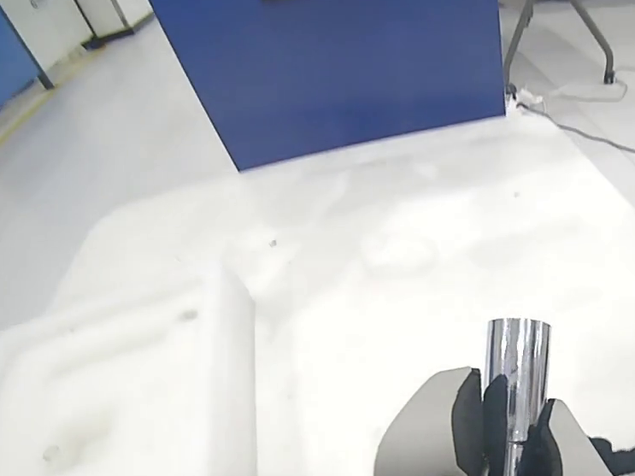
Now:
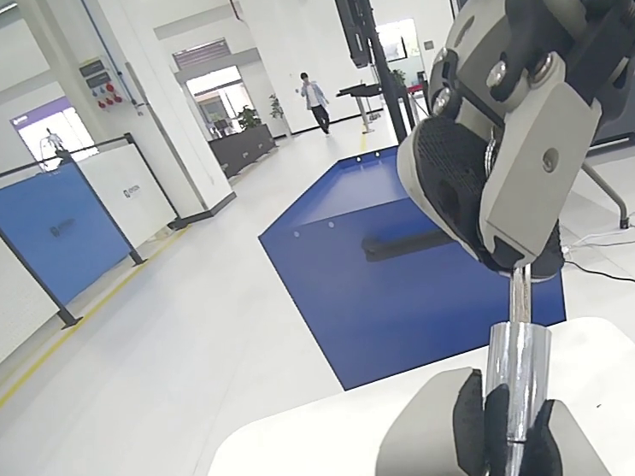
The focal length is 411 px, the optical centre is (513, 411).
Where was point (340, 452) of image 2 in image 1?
[224, 227]
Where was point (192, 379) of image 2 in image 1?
[106, 214]
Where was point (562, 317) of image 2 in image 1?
[501, 116]
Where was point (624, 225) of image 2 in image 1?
[608, 79]
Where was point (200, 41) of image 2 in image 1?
out of view
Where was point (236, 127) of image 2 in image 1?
out of view
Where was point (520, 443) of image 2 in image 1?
moved
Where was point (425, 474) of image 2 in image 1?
moved
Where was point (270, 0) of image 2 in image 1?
out of view
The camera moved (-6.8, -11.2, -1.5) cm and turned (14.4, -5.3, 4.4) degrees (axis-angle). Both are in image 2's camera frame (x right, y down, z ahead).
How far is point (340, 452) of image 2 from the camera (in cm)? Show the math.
Same point in image 1: (224, 227)
Lens distortion: too large to triangulate
Estimated depth ≈ 51.3 cm
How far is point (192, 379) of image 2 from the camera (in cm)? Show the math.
Same point in image 1: (106, 214)
Lens distortion: too large to triangulate
Estimated depth ≈ 202.3 cm
